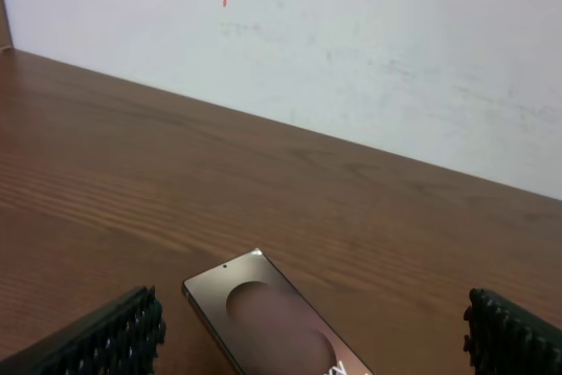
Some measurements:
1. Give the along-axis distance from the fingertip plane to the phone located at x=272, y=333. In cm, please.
10.9 cm.
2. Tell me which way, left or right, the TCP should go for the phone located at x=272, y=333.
Left.
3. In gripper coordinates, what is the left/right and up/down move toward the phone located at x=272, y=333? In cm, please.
Left by 3.6 cm, down by 13.8 cm.
